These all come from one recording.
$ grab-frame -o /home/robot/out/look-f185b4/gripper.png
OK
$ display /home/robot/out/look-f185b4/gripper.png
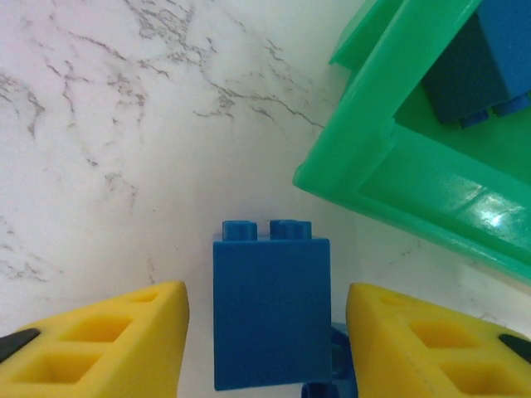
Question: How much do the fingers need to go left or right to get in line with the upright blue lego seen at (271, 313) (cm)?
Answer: 0.1 centimetres to the right

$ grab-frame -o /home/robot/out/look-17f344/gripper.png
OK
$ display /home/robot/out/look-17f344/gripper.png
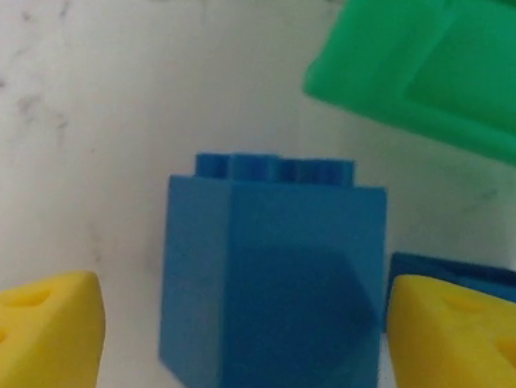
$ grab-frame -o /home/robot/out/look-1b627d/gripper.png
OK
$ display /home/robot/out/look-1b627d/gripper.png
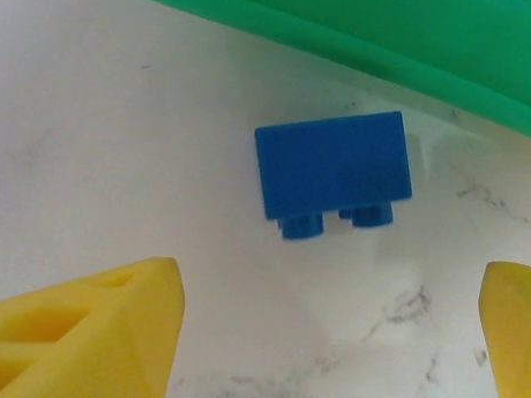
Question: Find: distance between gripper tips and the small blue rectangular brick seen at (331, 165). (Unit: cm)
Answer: 2.5 centimetres

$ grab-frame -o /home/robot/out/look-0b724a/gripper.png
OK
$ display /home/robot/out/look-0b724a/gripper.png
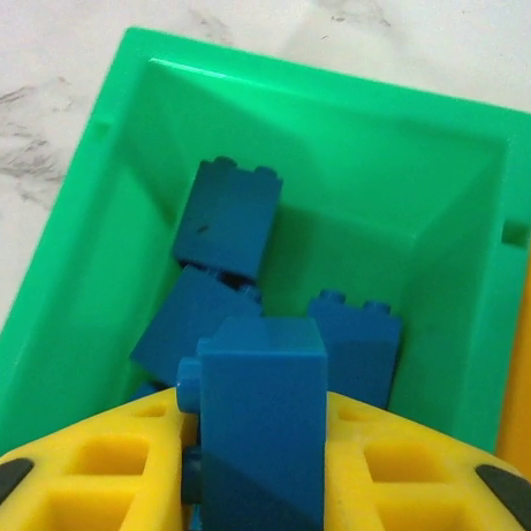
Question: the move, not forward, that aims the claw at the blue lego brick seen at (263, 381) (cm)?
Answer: 0.1 centimetres to the right; 2.5 centimetres up

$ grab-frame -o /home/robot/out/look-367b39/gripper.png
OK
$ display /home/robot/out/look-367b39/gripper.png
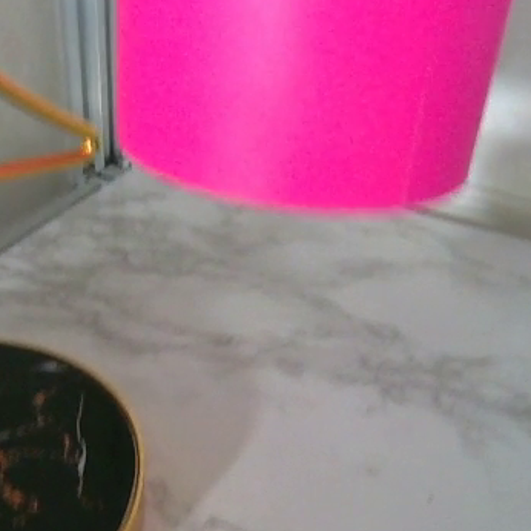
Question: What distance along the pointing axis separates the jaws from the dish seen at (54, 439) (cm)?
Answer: 10.5 centimetres

